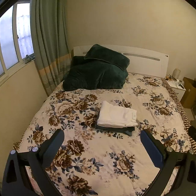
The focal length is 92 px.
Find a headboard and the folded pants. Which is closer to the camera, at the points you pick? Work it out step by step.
Headboard: at (146, 60), depth ≈ 132.9 cm
Folded pants: at (117, 116), depth ≈ 67.5 cm
Comparison: 67.5 < 132.9
Answer: folded pants
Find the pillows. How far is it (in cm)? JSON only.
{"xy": [107, 55], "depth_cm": 121.3}
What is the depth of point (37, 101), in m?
1.053
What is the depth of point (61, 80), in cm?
142.7
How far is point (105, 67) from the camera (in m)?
1.087
